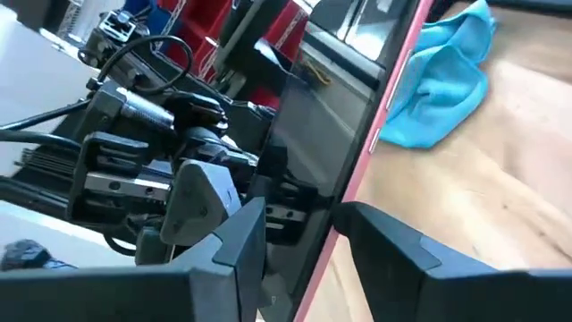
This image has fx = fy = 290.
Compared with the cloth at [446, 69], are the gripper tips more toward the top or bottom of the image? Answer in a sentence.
The gripper tips are closer to the bottom edge than the cloth at [446, 69].
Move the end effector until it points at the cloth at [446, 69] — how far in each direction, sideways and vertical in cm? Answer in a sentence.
Shift 17.6 centimeters to the right and 4.0 centimeters up.
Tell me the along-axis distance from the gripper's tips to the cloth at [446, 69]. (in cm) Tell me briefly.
Approximately 26.1 centimeters.
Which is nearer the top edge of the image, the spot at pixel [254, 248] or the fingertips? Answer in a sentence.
The fingertips are nearer the top of the image than the spot at pixel [254, 248].
